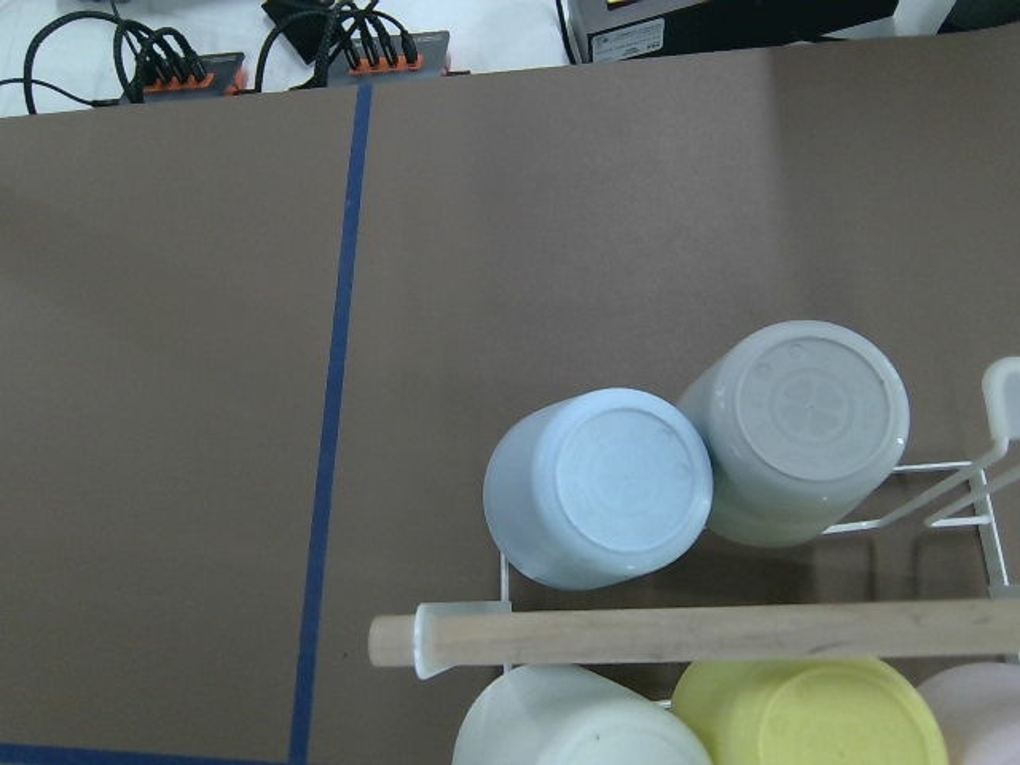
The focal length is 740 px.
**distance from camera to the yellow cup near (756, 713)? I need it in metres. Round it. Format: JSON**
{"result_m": 0.20}

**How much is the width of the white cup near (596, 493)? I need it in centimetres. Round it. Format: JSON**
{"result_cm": 6}

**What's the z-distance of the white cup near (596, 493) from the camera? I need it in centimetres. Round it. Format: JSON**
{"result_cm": 22}

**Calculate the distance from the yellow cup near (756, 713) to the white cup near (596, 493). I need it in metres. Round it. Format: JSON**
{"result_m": 0.07}

